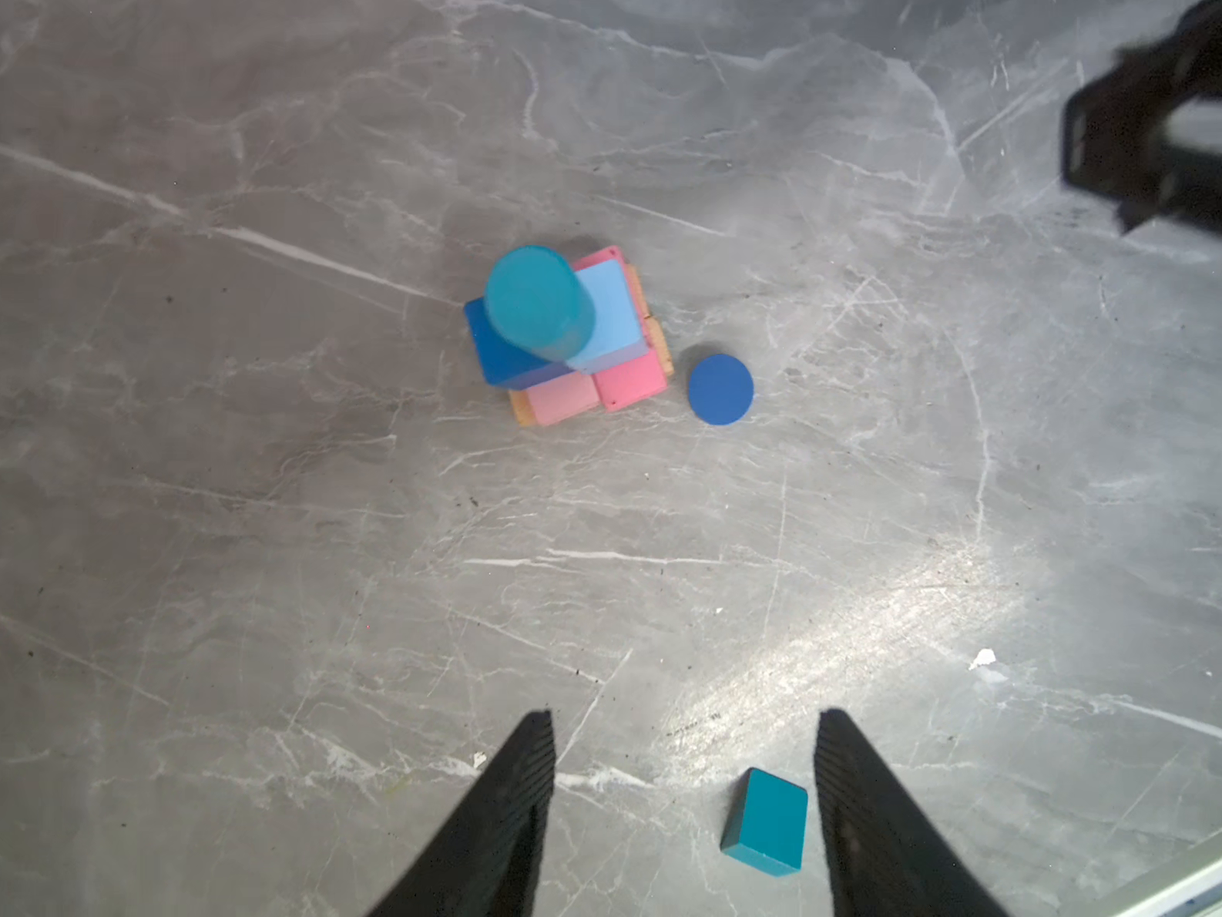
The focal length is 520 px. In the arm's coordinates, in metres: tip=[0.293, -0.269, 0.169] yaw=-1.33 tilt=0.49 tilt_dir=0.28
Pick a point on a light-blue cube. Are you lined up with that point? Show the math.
Light-blue cube: at (763, 838)
Going straight down, the gripper lands at: (687, 567)
Error right in the image ≈ 0.034 m
Error up in the image ≈ -0.111 m
Image right, in the arm's axes = (cos(yaw), sin(yaw)) = (cos(-1.33), sin(-1.33)) = (0.238, -0.971)
Image up, in the arm's axes = (-sin(yaw), cos(yaw)) = (0.971, 0.238)
Move = error right * image right + error up * image up = 0.034 * (0.238, -0.971) + (-0.111) * (0.971, 0.238) = (-0.100, -0.059) m
Target = tip + move = (0.293, -0.269) + (-0.100, -0.059) = (0.193, -0.328) m
Length of the move = sqrt((-0.100)^2 + (-0.059)^2) = 0.116 m
Lined up (within 0.02 m)? 0.116 >= 0.02, so no
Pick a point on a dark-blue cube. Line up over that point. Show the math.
Dark-blue cube: at (516, 369)
Going straight down, the gripper lands at: (687, 567)
Error right in the image ≈ -0.062 m
Error up in the image ≈ 0.080 m
Image right, in the arm's axes = (cos(yaw), sin(yaw)) = (cos(-1.33), sin(-1.33)) = (0.238, -0.971)
Image up, in the arm's axes = (-sin(yaw), cos(yaw)) = (0.971, 0.238)
Move = error right * image right + error up * image up = -0.062 * (0.238, -0.971) + 0.080 * (0.971, 0.238) = (0.063, 0.079) m
Target = tip + move = (0.293, -0.269) + (0.063, 0.079) = (0.356, -0.190) m
Length of the move = sqrt(0.063^2 + 0.079^2) = 0.101 m
Lined up before moving (within 0.02 m)? 0.101 >= 0.02, so no
